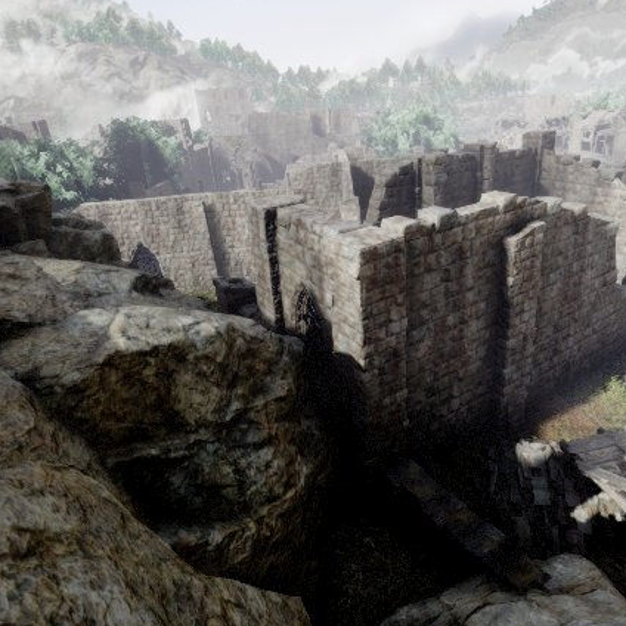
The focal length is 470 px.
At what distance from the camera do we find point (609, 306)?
16.9 m

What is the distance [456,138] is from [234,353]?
76.4m

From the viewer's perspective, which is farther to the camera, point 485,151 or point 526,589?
point 485,151

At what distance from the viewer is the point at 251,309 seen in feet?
59.5

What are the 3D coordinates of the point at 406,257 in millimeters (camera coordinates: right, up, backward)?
(2234, 1326, -10916)

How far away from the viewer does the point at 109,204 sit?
102 feet

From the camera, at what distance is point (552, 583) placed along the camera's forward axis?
8.99 meters

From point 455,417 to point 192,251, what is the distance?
76.4 feet

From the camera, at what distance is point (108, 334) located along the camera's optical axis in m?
7.97

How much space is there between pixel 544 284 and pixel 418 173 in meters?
9.83

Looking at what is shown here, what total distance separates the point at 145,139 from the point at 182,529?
5389 cm

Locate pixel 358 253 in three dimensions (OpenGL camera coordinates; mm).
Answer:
(967, 1270, -9754)

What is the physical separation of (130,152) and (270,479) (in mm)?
52810

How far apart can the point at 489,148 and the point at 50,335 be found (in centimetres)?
2214

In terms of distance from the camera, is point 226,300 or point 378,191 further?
point 378,191

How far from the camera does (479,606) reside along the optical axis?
877cm

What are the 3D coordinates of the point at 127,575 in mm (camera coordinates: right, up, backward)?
(-1674, -2387, -4617)

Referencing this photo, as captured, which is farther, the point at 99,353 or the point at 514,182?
the point at 514,182

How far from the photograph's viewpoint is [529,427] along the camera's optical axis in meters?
15.1

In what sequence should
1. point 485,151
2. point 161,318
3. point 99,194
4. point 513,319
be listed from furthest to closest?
point 99,194 > point 485,151 > point 513,319 > point 161,318

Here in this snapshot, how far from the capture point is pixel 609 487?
10.8 m

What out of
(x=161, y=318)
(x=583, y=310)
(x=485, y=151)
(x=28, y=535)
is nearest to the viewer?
(x=28, y=535)

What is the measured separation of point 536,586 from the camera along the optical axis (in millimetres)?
8992
